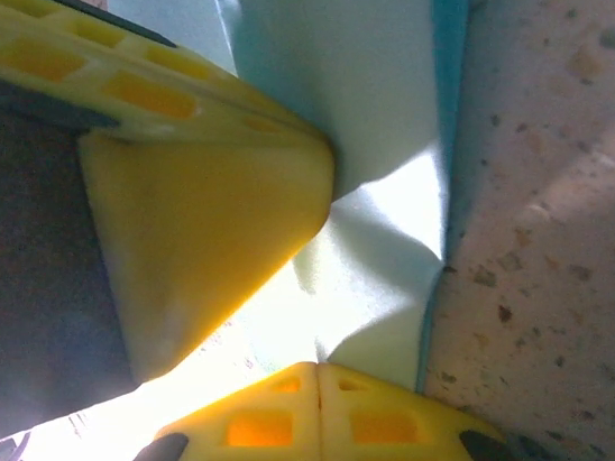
**Point (333, 365) is how far from the camera? Reply in plain English.**
Approximately 3.5 inches.

**Point (553, 218) is how far from the camera? Reply in plain English.**
Approximately 2.0 inches.

**Point (122, 434) is how far from the camera? Reply in plain English.**
Approximately 9.3 inches.

**Point (119, 137) is how far from the camera? Reply in plain English.**
Approximately 1.6 inches.

**Point (455, 344) is how far from the camera? Reply in plain English.**
Approximately 2.7 inches.

**Point (278, 33) is how far from the camera? Reply in plain English.**
Approximately 2.9 inches.

**Is the camera more than 2 inches away from point (456, 394)?**
Yes.

**distance point (333, 365) and point (119, 137)
Reply in plain English.**
Around 2.5 inches, point to point.

